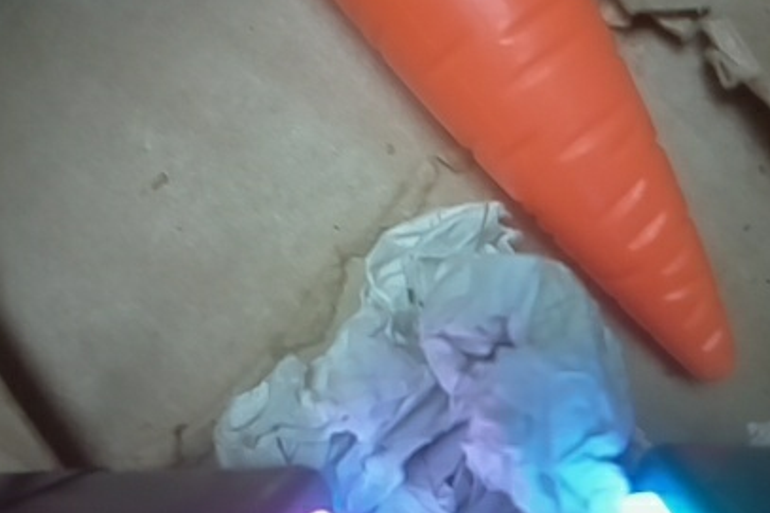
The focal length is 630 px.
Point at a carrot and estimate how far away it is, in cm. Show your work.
Location: (504, 70)
Opposite edges: (445, 128), (604, 22)
Apparent size = √((604 - 445)² + (128 - 22)²) = 191 px
Physical size ≈ 2.3 cm
Depth = focal length × physical size / apparent size = 630 × 2.3 / 191 = 7.6 cm
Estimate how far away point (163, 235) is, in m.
0.084
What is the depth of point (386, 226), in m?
0.087
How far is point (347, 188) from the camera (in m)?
0.088
